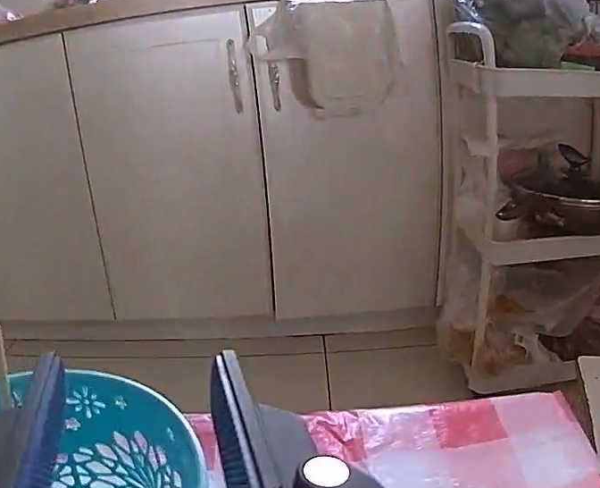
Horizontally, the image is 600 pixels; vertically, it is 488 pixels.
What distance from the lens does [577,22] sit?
0.756 metres

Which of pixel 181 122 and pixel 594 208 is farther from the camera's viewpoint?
pixel 181 122

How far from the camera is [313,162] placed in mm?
1078

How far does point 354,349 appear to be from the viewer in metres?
1.224

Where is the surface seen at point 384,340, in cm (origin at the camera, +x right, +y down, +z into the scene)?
(20.0, 21.6, 124.4)

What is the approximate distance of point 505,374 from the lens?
98.2 cm

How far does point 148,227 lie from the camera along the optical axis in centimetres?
112.6

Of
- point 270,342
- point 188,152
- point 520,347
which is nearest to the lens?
point 520,347

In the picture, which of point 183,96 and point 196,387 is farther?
point 196,387

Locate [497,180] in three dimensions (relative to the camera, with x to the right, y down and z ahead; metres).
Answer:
(0.363, -0.109, 0.943)

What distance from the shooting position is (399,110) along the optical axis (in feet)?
3.430

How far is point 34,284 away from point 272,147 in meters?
0.643

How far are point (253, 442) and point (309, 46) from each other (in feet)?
2.806

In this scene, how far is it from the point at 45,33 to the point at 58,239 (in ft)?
1.501

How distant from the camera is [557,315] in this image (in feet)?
3.259

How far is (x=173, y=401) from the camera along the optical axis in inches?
41.75

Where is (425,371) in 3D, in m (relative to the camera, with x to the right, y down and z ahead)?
(0.278, 0.265, 1.137)

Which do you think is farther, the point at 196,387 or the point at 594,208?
the point at 196,387

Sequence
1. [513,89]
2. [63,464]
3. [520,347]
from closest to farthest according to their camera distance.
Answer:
[63,464] < [513,89] < [520,347]

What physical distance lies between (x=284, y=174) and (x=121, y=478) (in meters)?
0.901

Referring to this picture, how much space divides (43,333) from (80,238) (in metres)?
0.298

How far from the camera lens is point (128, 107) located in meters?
1.025

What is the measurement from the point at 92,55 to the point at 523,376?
1.046m
